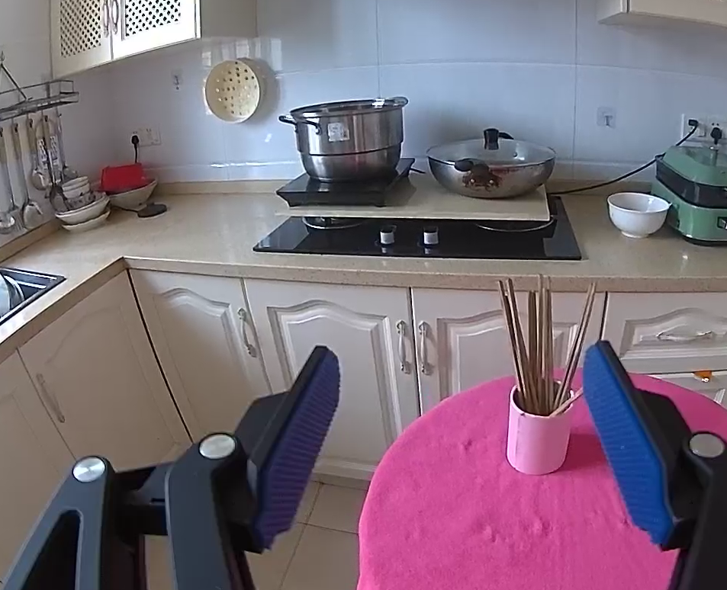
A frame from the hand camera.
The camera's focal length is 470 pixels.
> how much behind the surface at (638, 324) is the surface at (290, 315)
~23.8 cm
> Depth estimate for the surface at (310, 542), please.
~125.7 cm
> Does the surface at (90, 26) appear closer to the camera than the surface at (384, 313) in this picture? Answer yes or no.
no
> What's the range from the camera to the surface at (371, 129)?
~106.6 cm
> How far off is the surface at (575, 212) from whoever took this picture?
~116.0 cm
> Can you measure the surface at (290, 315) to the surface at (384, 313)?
~23.5 cm
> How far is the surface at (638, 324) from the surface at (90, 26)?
~180.7 cm
